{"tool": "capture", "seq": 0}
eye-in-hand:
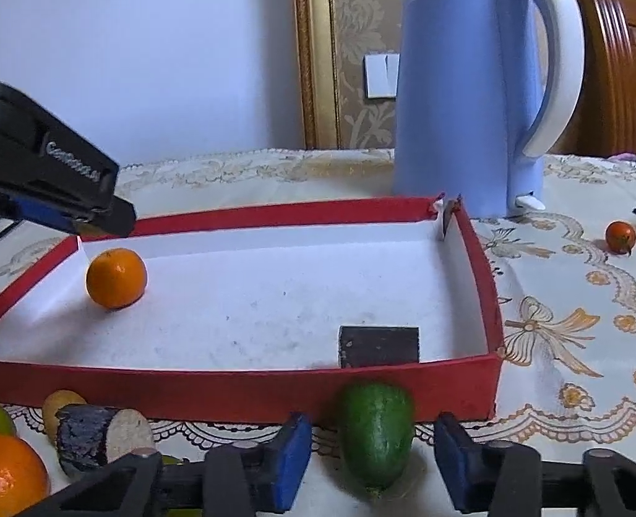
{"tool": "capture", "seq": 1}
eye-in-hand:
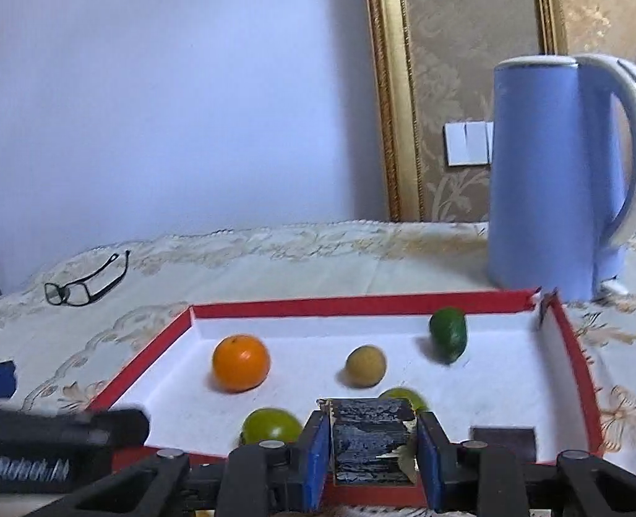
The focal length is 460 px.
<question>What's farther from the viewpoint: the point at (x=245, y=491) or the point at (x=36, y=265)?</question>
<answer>The point at (x=36, y=265).</answer>
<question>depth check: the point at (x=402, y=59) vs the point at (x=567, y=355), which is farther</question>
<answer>The point at (x=402, y=59).</answer>
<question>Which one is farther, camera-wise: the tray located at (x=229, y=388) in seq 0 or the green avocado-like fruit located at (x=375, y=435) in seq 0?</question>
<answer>The tray.</answer>
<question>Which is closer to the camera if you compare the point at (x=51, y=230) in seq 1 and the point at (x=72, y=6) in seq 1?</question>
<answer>The point at (x=72, y=6) in seq 1.</answer>
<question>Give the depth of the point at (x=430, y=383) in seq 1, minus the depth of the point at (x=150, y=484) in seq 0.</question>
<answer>0.235m.</answer>
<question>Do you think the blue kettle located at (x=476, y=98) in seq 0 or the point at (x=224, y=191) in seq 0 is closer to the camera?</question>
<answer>The blue kettle located at (x=476, y=98) in seq 0.</answer>
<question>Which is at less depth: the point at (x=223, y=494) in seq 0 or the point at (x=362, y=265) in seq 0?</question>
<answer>The point at (x=223, y=494) in seq 0.</answer>
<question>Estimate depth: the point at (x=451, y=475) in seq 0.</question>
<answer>0.098m.</answer>
